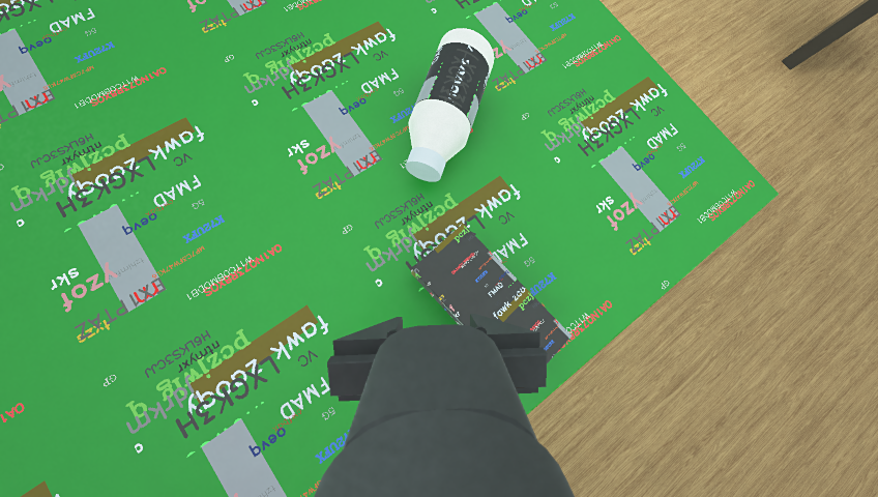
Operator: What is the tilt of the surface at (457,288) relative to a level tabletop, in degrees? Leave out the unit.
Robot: 0
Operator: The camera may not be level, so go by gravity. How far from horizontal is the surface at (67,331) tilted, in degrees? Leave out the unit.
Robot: 0
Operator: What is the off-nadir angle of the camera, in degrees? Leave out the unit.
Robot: 13
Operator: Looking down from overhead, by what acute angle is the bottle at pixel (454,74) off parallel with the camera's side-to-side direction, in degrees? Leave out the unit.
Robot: 72
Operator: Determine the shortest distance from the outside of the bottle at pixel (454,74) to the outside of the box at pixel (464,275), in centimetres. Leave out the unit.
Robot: 4
